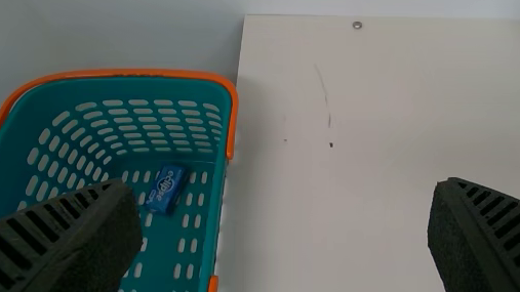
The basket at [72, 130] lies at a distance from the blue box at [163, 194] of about 151mm.
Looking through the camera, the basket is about 540mm away.
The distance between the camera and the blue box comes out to 600mm.
